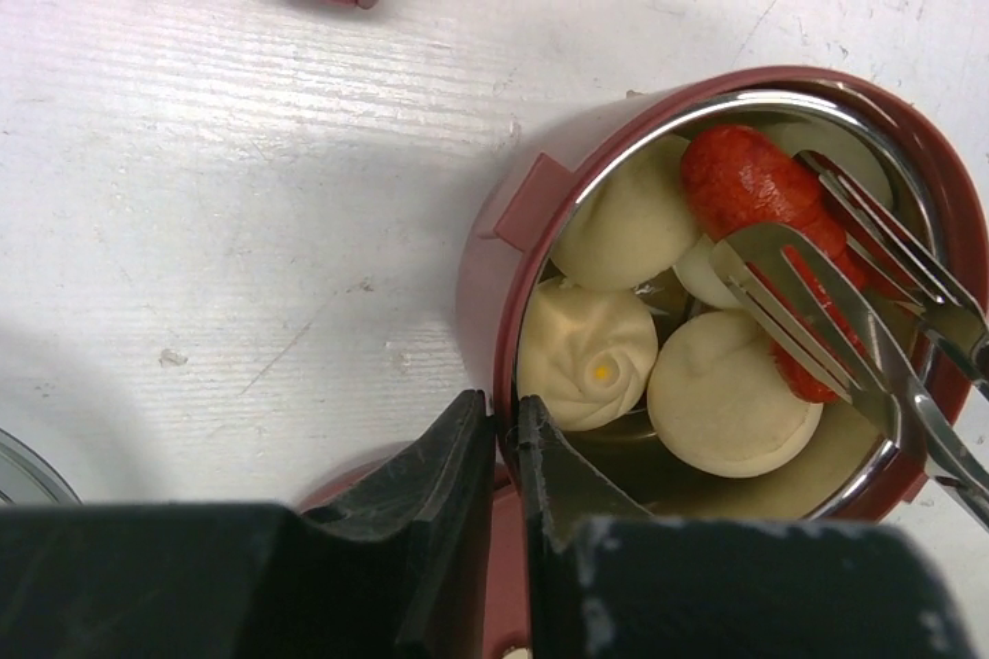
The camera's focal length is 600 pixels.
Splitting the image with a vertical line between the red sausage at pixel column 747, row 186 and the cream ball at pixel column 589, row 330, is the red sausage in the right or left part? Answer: right
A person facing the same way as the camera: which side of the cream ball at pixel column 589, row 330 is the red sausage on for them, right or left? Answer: right
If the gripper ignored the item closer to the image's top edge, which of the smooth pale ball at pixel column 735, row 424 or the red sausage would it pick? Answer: the smooth pale ball
